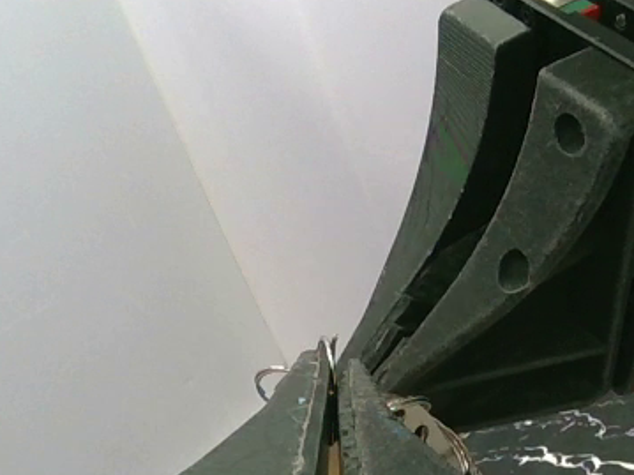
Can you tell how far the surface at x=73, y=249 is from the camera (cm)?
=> 77.1 centimeters.
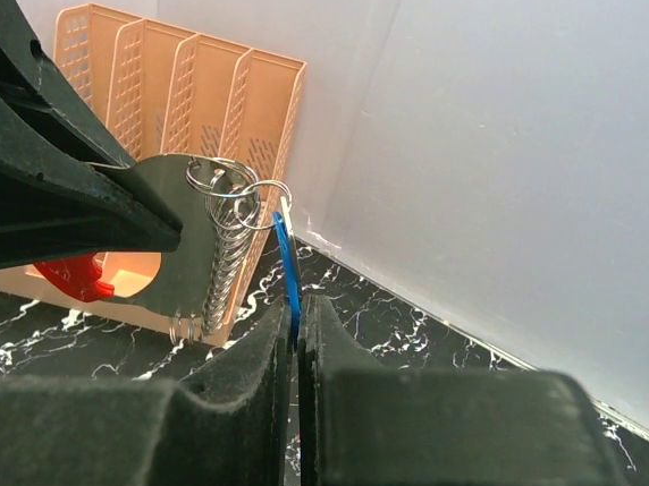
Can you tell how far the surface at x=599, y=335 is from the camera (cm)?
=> 60.2 centimeters.
